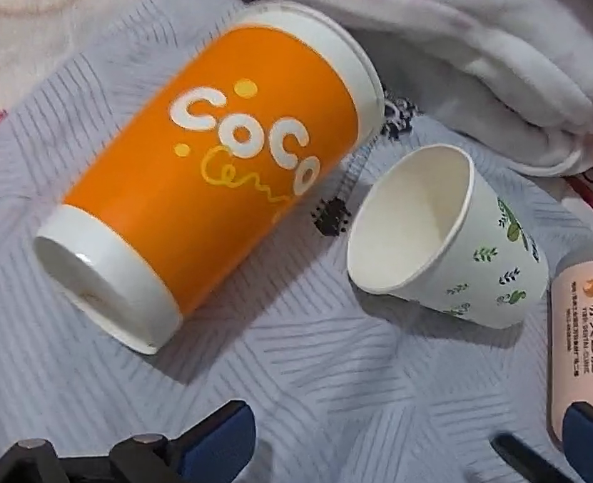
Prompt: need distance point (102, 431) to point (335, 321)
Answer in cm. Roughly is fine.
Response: 11 centimeters

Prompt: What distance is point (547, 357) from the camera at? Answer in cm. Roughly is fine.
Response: 28 centimeters

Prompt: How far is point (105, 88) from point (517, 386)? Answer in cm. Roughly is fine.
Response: 26 centimeters

